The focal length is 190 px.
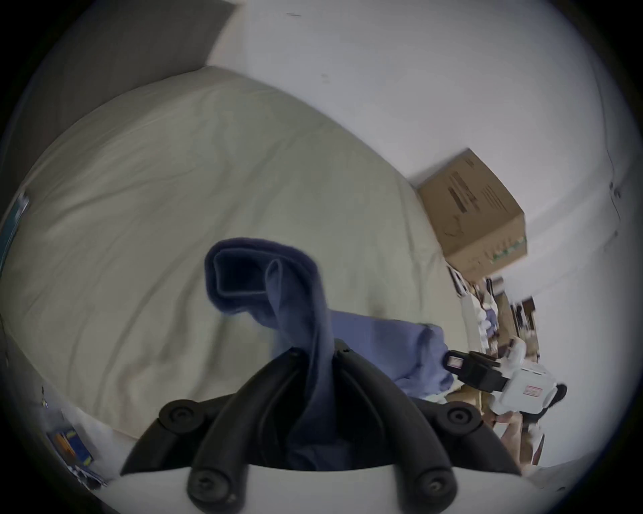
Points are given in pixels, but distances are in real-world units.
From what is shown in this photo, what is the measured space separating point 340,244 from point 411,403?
1.142 ft

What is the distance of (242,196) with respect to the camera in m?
0.298

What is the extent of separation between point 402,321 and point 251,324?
32.4 cm

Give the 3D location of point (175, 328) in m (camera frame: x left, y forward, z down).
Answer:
(0.163, 0.162, 0.079)

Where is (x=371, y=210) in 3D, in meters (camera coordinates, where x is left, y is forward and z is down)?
(-0.148, 0.544, -0.141)

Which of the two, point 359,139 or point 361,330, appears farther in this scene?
point 359,139

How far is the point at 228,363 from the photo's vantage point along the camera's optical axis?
0.590 feet

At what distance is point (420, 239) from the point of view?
709mm

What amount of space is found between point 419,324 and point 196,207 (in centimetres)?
52.3

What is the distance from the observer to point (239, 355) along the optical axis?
0.628 ft

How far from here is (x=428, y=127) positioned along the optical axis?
2.651ft

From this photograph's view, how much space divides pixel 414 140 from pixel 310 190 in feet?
3.010

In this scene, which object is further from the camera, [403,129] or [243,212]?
[403,129]

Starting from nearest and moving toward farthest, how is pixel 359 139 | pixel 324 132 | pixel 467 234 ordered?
pixel 324 132
pixel 467 234
pixel 359 139

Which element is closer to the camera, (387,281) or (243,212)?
(243,212)

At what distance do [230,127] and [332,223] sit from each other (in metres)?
0.353

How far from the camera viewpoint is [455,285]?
777mm

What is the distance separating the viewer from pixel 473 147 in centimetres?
83.7

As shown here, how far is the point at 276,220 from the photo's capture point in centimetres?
31.8

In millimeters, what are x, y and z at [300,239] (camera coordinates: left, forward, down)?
(37, 331, -32)

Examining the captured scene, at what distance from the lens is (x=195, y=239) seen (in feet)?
0.723

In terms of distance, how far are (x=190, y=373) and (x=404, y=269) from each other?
52.3 cm

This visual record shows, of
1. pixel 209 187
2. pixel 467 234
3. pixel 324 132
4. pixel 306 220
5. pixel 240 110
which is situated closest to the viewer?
pixel 209 187
